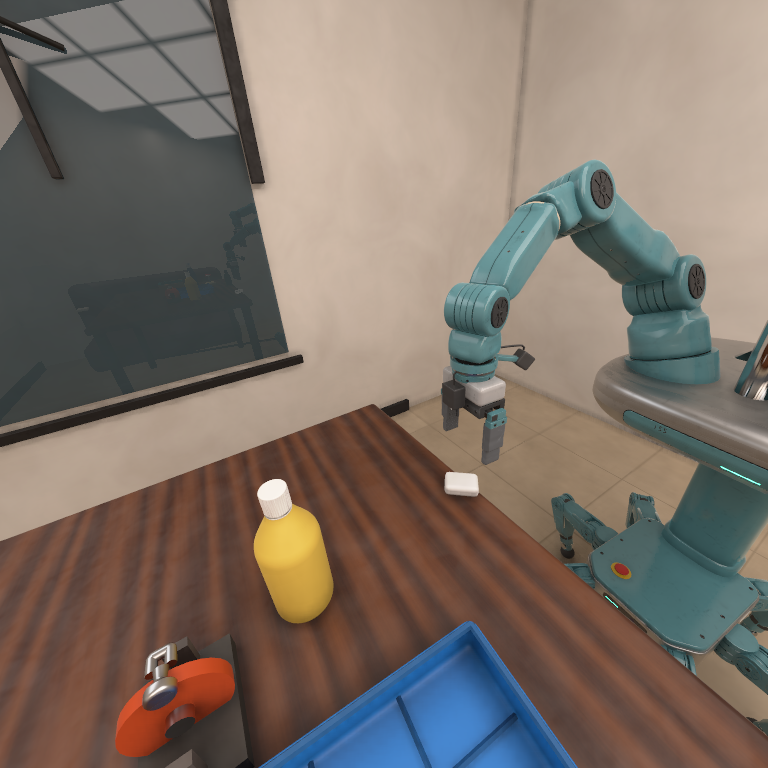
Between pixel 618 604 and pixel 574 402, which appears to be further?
pixel 574 402

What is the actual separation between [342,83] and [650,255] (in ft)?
4.733

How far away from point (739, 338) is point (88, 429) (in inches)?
107.49

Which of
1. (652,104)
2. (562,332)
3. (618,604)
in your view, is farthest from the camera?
(562,332)

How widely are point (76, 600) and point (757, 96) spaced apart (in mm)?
2287

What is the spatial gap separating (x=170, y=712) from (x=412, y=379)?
194.0cm

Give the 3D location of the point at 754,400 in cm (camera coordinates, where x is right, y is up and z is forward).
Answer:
(66.1, -2.9, 57.7)

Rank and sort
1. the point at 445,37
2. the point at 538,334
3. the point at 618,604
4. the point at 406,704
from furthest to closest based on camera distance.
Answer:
the point at 538,334 → the point at 445,37 → the point at 618,604 → the point at 406,704

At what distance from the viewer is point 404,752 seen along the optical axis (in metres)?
0.310

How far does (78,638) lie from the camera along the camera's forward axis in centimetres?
42.4

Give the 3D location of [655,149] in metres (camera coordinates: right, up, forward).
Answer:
(1.170, 1.011, 1.393)

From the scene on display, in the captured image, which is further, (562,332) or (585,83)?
(562,332)

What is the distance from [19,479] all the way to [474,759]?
1820 millimetres

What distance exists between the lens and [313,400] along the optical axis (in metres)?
1.839

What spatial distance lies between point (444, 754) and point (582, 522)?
38.94 inches

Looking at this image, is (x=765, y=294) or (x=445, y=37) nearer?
(x=765, y=294)

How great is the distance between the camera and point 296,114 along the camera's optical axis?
131.2cm

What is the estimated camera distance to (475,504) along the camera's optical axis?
56.6 centimetres

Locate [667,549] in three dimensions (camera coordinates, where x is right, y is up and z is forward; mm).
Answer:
(836, -488, 953)

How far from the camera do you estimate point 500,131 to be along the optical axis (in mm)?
1824

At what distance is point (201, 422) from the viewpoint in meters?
1.565

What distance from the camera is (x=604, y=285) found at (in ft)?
5.649

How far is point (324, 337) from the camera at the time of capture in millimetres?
1733
